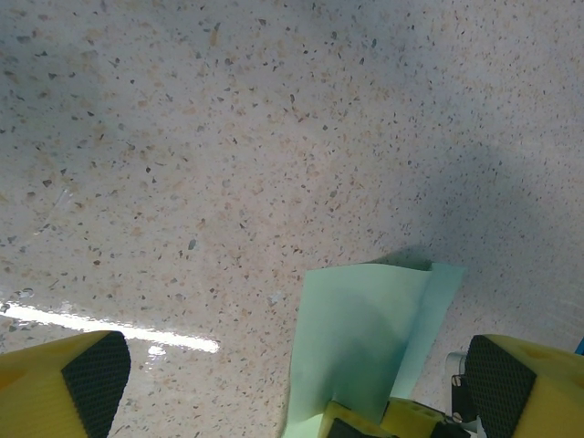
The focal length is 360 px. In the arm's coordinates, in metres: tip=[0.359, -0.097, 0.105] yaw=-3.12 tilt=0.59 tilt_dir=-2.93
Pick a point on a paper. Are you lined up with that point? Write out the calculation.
Paper: at (368, 318)
Going straight down, the gripper lands at: (187, 230)
Error right in the picture ≈ 0.123 m
Error up in the picture ≈ -0.100 m
Picture right, in the arm's axes = (cos(yaw), sin(yaw)) = (cos(-3.12), sin(-3.12)) = (-1.000, -0.022)
Picture up, in the arm's axes = (-sin(yaw), cos(yaw)) = (0.022, -1.000)
Move = error right × picture right + error up × picture up = 0.123 × (-1.000, -0.022) + (-0.100) × (0.022, -1.000) = (-0.125, 0.097) m
Target = tip + move = (0.359, -0.097) + (-0.125, 0.097) = (0.234, 0.000) m
Length of the move = √((-0.125)² + 0.097²) = 0.158 m
Lined up (within 0.02 m)? 0.158 ≥ 0.02, so no
